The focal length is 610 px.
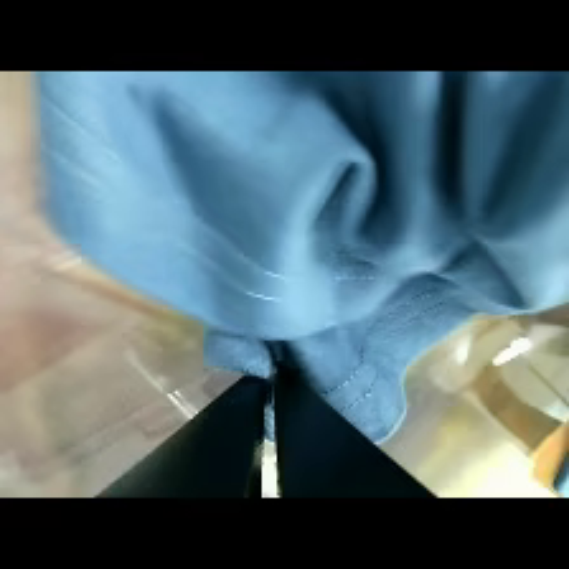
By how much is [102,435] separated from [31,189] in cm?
5.9

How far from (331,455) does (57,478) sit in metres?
0.06

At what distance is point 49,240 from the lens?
0.13 meters

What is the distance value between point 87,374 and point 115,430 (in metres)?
0.02

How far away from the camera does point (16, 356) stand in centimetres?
13.7

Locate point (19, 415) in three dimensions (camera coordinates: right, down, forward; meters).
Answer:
(-0.056, 0.028, 0.139)

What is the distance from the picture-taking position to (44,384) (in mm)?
141

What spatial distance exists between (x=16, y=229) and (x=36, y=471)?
0.163ft

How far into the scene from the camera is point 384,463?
0.350 ft

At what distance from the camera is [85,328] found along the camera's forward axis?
0.14 metres

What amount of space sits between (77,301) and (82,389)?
22mm

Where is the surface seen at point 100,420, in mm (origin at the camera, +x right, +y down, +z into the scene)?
(-39, 30, 144)

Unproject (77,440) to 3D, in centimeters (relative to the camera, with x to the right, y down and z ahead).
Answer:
(-4.1, 3.2, 13.3)

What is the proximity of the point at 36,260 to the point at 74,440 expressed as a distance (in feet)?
0.13

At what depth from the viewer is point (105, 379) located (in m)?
0.15

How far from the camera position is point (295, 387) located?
14.7 centimetres

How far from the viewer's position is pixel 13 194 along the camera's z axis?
0.13m

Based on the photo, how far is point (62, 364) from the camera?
0.467 feet
